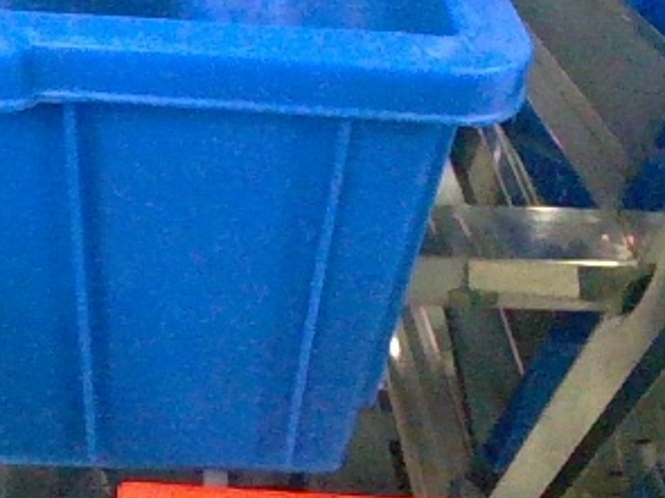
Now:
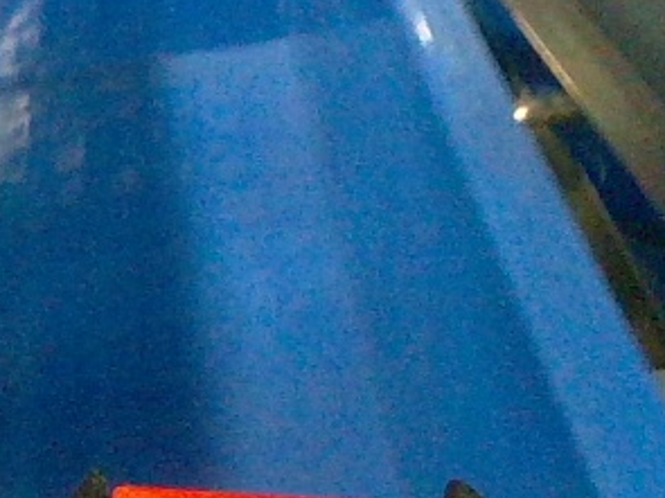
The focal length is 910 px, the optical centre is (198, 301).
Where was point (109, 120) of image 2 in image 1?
[126, 7]
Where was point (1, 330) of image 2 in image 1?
hidden
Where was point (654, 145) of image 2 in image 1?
[554, 97]
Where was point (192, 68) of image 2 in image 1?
out of view
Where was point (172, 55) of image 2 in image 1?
out of view
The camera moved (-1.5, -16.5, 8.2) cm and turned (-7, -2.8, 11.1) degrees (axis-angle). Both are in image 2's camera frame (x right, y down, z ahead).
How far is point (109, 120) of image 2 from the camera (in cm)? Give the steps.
In image 1: (126, 7)
Lens distortion: small
Corrected for the turn = (126, 7) rotated by (7, 2.8, -11.1) degrees = (99, -103)
Parallax in y = -103 − 120 = -223 px
Pixels from centre = -103 − 301 = -404 px
Depth = (focal length × move down − pixels from centre × move ahead) ÷ parallax = (910 × (-16.5) − (-404) × 8.2) ÷ (-223) = (-15015 − (-3312.8)) ÷ (-223) = -11702.2 ÷ (-223) = 52.5 cm
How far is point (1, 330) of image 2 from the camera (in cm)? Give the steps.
In image 1: hidden, so can't triangulate
Estimated depth ≈ 42.6 cm
